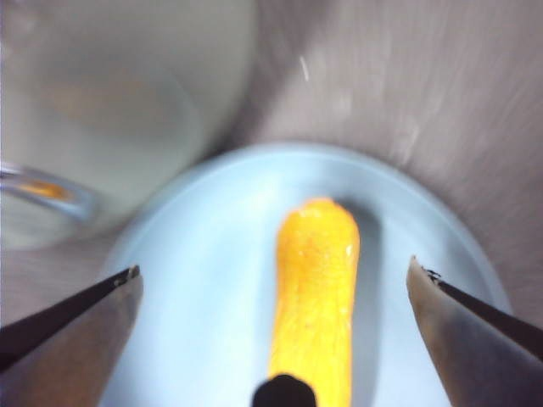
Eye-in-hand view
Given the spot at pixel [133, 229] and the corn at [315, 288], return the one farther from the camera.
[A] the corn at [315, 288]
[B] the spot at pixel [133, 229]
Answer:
[B] the spot at pixel [133, 229]
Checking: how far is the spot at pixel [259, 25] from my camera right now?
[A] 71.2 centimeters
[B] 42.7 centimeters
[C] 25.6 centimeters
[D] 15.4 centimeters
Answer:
[C] 25.6 centimeters
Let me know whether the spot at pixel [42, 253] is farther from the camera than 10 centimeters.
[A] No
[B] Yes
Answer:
[B] Yes
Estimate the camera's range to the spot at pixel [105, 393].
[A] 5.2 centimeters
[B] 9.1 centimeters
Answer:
[B] 9.1 centimeters
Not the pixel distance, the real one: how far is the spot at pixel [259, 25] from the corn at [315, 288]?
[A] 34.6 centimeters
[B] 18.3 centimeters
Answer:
[B] 18.3 centimeters
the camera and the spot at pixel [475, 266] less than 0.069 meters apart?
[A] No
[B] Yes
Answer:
[A] No
